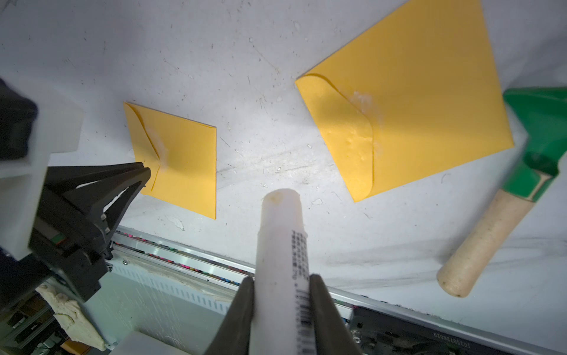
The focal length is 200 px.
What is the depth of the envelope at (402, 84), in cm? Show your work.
Physical span ≈ 10.8 cm
Endpoints: (380, 21), (434, 173)
Apparent span = √((434 − 380)² + (173 − 21)²) = 161 px
Depth = focal length × physical span ÷ apparent span = 200 × 10.8 ÷ 161 = 13.4 cm
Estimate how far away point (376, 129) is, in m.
0.152
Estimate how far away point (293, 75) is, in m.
0.154
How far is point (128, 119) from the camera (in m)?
0.220
